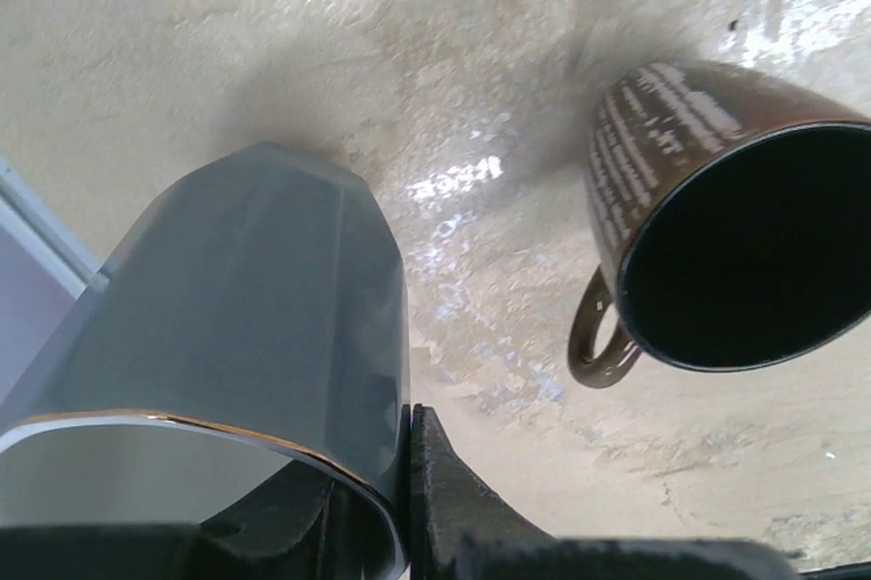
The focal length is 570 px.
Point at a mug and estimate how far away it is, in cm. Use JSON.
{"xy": [742, 276], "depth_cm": 16.2}
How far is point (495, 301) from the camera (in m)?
0.24
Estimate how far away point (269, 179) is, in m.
0.14
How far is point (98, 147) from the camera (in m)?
0.20
